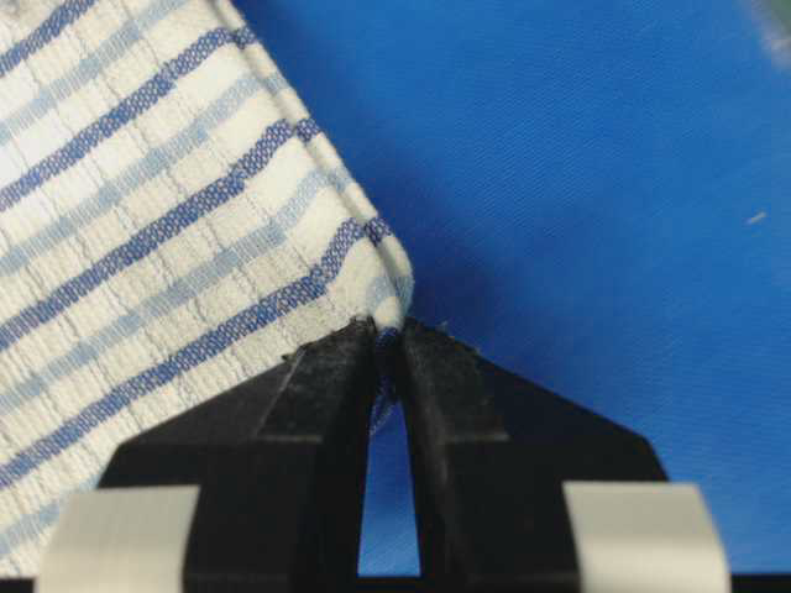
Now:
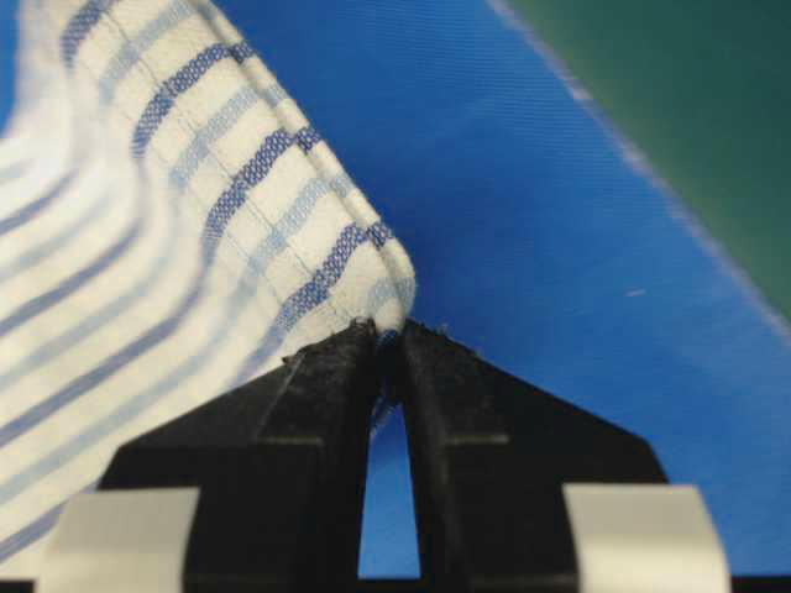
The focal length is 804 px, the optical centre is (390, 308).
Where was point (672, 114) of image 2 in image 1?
out of view
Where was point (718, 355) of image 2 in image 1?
out of view
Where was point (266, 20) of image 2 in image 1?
out of view
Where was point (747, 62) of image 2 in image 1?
out of view
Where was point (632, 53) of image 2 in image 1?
out of view
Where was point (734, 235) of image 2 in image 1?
out of view
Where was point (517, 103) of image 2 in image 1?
out of view
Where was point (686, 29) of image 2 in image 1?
out of view
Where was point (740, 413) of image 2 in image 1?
out of view
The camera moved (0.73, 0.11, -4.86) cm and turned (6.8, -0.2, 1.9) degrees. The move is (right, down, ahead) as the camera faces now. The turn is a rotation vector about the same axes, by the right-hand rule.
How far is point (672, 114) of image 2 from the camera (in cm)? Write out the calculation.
In image 1: out of view, so can't triangulate
Depth ≈ 26.2 cm
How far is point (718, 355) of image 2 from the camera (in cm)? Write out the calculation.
In image 1: out of view, so can't triangulate
Depth ≈ 24.2 cm
